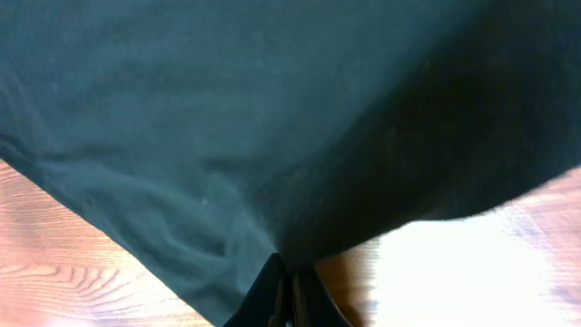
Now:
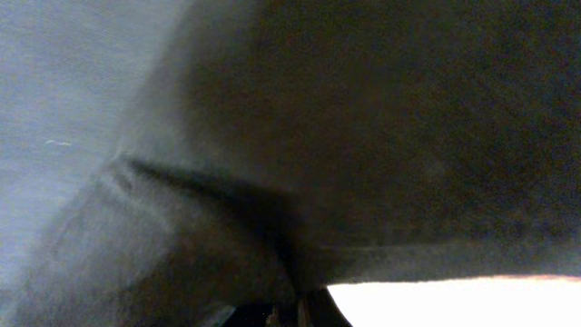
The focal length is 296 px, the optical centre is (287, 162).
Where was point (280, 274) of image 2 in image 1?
on the gripper
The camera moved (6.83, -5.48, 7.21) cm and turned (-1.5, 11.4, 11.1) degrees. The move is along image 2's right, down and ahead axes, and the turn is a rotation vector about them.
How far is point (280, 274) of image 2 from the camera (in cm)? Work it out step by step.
Same point in image 1: it moves with the camera, so can't triangulate
Depth by eye ~ 8.0 cm
